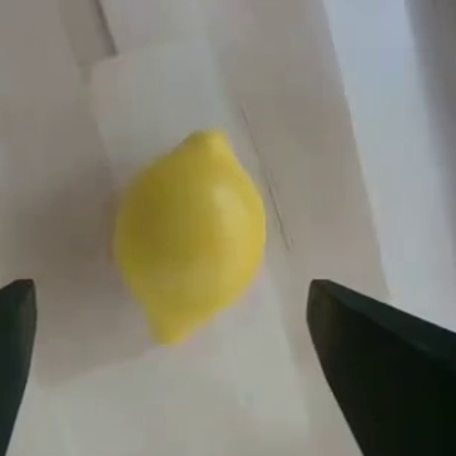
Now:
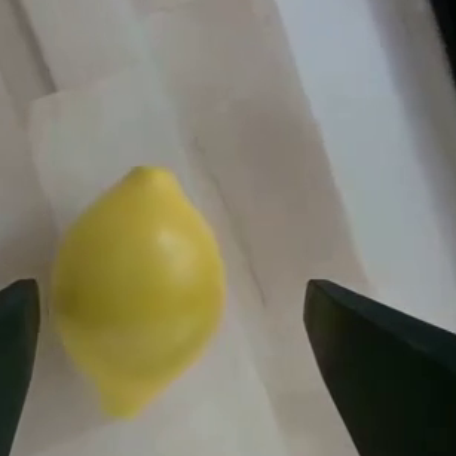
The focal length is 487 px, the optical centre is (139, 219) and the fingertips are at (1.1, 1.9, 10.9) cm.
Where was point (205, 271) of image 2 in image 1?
[252, 224]
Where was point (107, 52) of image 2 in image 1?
[164, 19]
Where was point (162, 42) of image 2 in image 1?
[215, 12]
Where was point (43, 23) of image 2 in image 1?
out of view
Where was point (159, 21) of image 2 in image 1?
out of view
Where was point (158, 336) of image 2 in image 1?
[205, 278]
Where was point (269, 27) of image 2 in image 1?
[310, 3]
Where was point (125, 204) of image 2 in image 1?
[185, 165]
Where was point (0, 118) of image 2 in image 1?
[65, 75]
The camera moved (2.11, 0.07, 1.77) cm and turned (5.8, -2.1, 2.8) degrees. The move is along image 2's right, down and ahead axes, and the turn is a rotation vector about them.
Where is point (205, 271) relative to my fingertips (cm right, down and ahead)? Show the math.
Match in image 1: (252, 224)
Lens distortion: small
With the camera's turn undone = (252, 224) rotated by (-5.8, 2.1, -2.8) degrees = (273, 268)
Shift in x = 273 - 205 = 68 px
Pixels from centre = 273 - 139 = 134 px
Depth = (focal length × move right - pixels from centre × move ahead) / shift = (487 × 2.11 - 134 × 1.77) / 68 = (1027.57 - 237.18) / 68 = 790.39 / 68 = 11.6 cm
Right of the camera = (x - centre x) × depth / focal length = (205 - 139) × 11.6 / 487 = 1.6 cm
Down from the camera = (y - centre y) × depth / focal length = (271 - 219) × 11.6 / 487 = 1.2 cm
From the fingertips = (right, down, depth) - fingertips = (1.6, 1.2, 11.6) - (1.1, 1.9, 10.9) = (0.5, -0.7, 0.7) cm
Between the fingers? maybe
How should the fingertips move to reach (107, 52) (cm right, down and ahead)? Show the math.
Match in image 1: (164, 19)
Lens distortion: small
With the camera's turn undone = (164, 19) rotated by (-5.8, 2.1, -2.8) degrees = (172, 73)
Shift in x = 172 - 107 = 65 px
Pixels from centre = 172 - 139 = 33 px
Depth = (focal length × move right - pixels from centre × move ahead) / shift = (487 × 2.11 - 33 × 1.77) / 65 = (1027.57 - 58.41) / 65 = 969.16 / 65 = 14.9 cm
Right of the camera = (x - centre x) × depth / focal length = (107 - 139) × 14.9 / 487 = -1.0 cm
Down from the camera = (y - centre y) × depth / focal length = (52 - 219) × 14.9 / 487 = -5.1 cm
From the fingertips = (right, down, depth) - fingertips = (-1.0, -5.1, 14.9) - (1.1, 1.9, 10.9) = (-2.1, -7.0, 4.0) cm
Between the fingers? no
